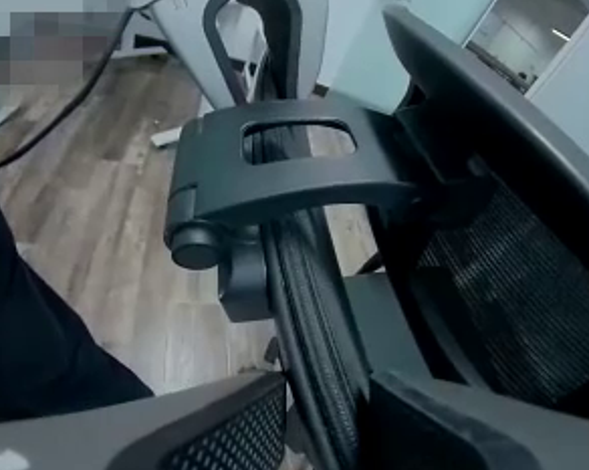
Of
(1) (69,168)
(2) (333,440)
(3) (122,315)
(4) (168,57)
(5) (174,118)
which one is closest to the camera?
(2) (333,440)

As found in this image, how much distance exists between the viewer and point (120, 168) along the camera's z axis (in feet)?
4.578

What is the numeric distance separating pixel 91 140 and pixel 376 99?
2414 millimetres

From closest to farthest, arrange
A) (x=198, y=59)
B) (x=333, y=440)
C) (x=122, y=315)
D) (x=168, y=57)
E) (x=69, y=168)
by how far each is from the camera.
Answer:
1. (x=333, y=440)
2. (x=198, y=59)
3. (x=122, y=315)
4. (x=69, y=168)
5. (x=168, y=57)

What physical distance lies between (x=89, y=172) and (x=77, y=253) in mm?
452

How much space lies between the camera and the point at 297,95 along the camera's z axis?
0.188 metres

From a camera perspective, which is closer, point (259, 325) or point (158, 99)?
point (259, 325)

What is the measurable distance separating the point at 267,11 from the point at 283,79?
5.3 cm

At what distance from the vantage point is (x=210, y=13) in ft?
0.524

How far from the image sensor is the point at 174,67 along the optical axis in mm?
2122

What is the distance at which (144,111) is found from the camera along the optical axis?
5.580ft

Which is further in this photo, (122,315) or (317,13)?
(122,315)

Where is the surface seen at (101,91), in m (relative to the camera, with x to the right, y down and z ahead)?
(-1.233, -0.886, 1.692)

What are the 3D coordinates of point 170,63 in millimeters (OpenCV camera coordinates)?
(-993, -1322, 2149)

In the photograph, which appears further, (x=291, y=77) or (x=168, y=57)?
(x=168, y=57)

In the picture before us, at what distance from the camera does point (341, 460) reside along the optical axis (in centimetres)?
9.3

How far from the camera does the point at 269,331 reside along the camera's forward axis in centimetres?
116.5

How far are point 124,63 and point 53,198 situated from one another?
1.359m

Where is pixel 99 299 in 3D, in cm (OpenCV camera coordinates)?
(-70.7, 23.2, 102.2)

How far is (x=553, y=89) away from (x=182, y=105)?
8.120 feet

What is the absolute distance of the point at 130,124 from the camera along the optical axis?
160.0cm

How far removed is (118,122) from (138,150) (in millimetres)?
280

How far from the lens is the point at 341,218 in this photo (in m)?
1.734
